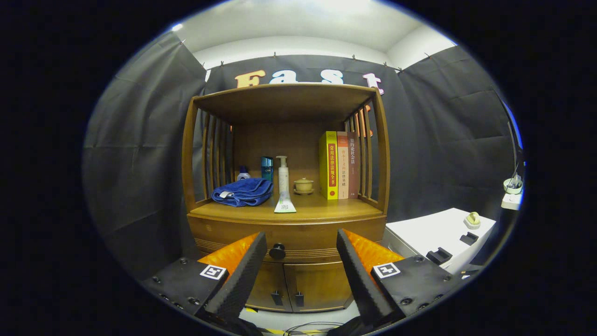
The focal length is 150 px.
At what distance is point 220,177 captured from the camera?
20.95 inches

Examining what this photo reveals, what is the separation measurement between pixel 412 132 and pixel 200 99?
1.428 meters

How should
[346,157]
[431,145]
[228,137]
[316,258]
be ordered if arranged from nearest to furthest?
[316,258], [346,157], [228,137], [431,145]

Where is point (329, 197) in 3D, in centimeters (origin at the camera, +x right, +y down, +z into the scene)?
(9.2, 9.3, 51.7)

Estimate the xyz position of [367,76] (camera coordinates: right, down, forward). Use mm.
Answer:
(595, -1035, 1034)

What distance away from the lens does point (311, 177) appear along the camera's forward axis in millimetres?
676

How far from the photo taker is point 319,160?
2.134 feet

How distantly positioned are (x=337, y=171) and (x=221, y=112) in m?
0.484

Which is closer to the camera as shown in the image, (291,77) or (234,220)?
(234,220)

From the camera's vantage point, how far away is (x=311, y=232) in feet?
1.051

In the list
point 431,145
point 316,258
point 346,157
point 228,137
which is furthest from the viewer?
point 431,145

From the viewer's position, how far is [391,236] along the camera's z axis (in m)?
0.450

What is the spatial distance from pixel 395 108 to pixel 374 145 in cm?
55.4

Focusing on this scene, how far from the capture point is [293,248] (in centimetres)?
32.1

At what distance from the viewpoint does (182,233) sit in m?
0.739

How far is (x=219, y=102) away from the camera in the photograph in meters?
0.378

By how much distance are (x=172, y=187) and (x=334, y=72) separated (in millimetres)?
1601

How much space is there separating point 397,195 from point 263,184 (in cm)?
103.4

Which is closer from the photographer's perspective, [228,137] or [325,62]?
[228,137]

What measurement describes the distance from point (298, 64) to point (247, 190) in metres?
1.281

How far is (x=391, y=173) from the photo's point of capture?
103.0cm

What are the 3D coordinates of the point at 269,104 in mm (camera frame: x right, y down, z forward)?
(-108, -263, 446)

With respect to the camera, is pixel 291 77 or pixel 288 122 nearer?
pixel 288 122
